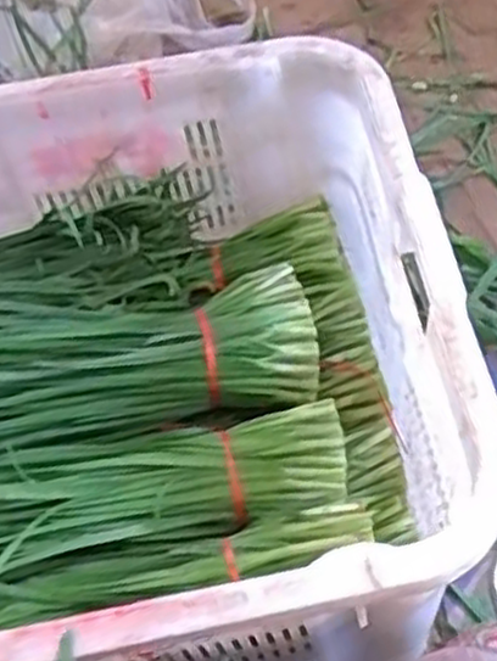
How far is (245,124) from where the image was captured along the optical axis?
2.692 ft

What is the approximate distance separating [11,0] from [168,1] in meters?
0.215

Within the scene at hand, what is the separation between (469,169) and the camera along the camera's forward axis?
1.177 m

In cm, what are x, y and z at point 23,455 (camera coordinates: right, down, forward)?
(-17.1, 9.8, 71.5)

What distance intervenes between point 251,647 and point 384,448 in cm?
21.1

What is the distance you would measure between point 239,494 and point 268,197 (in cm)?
32.4

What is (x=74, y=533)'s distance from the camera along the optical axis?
0.651 meters

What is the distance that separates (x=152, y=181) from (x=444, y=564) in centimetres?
48.5

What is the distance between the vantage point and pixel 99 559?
0.652 metres

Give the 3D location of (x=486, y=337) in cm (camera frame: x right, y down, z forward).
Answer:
(26.0, 0.9, 96.8)

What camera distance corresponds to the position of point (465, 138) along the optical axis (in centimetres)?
121.1

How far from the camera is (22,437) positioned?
731 mm

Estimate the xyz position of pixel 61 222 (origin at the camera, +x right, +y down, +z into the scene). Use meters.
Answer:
(-0.170, -0.098, 0.872)

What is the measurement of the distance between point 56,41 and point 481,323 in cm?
73.0

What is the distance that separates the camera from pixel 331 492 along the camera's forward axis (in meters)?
0.671

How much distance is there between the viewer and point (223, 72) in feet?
2.580

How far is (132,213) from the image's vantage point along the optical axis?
33.78 inches

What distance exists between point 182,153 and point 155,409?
0.240 m
